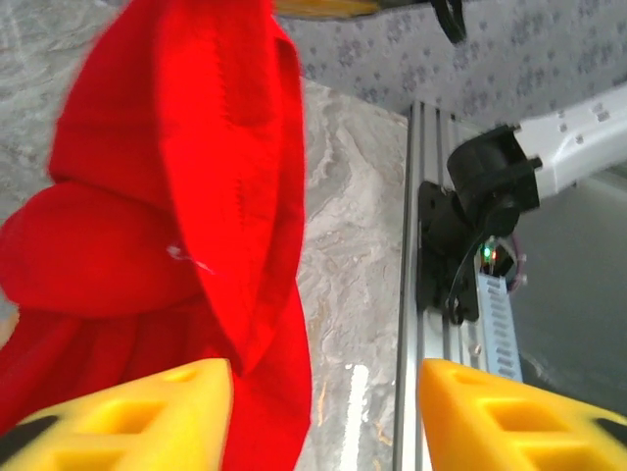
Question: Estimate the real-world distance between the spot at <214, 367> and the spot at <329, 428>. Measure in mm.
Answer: 258 millimetres.

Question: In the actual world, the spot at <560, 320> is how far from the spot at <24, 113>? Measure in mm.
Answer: 646 millimetres.

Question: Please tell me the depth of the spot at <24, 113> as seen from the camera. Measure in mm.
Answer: 403 millimetres.

